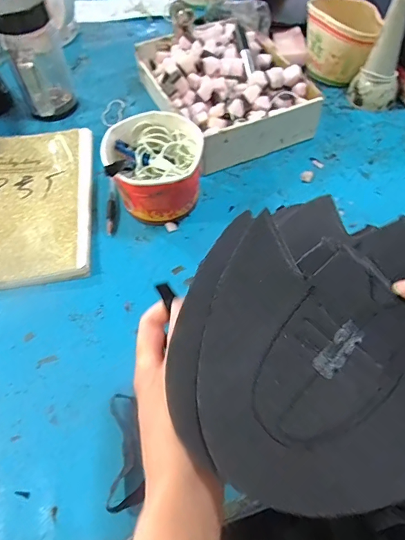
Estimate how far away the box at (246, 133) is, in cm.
61.0
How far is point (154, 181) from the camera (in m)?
0.46
